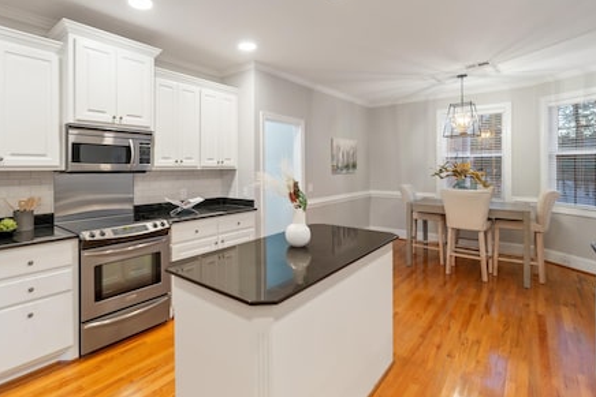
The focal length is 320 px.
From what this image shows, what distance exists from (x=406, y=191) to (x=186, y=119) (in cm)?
345

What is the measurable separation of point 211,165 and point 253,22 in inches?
63.4

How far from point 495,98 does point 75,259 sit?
6086 millimetres

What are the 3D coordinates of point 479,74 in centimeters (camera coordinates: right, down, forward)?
(242, -174, 466)

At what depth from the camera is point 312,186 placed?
4806mm

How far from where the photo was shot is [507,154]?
5.47 metres

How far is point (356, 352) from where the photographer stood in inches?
77.8

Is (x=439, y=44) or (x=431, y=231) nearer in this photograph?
(x=439, y=44)

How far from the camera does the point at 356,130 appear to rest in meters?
6.09

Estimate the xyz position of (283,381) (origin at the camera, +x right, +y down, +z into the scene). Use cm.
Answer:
(-8, 72, 136)

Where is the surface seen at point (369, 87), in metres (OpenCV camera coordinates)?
(1.10, -1.81, 5.23)

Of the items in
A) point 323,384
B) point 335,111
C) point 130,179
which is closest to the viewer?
point 323,384

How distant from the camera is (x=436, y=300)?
371 centimetres

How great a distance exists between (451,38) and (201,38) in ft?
8.10

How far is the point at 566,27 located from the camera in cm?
317

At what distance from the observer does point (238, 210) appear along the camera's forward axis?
354 cm

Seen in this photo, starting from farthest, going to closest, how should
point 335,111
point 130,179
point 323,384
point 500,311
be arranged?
point 335,111 > point 500,311 > point 130,179 > point 323,384

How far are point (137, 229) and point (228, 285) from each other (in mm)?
1544

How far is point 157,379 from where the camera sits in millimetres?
2150

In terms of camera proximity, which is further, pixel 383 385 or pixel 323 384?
pixel 383 385

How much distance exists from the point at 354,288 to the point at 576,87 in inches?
192

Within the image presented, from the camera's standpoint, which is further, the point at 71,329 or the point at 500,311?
the point at 500,311

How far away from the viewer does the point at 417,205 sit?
4.87 meters
